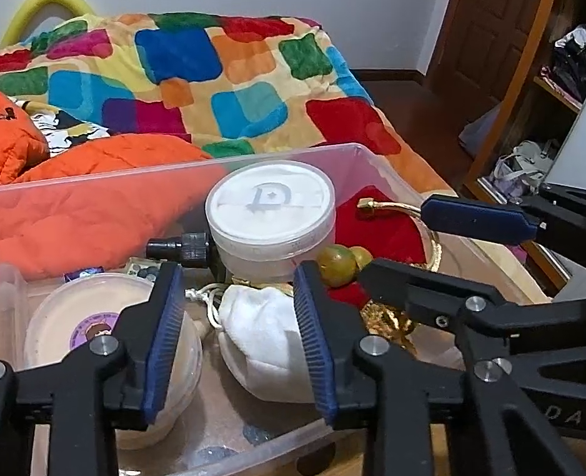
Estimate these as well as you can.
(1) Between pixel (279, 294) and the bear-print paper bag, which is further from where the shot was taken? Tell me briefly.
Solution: The camera can't see the bear-print paper bag from here.
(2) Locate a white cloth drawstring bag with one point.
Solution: (267, 335)
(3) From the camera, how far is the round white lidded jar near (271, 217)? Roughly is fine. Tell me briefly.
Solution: Close to 7 in.
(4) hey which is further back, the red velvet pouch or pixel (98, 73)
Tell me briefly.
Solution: Pixel (98, 73) is further away.
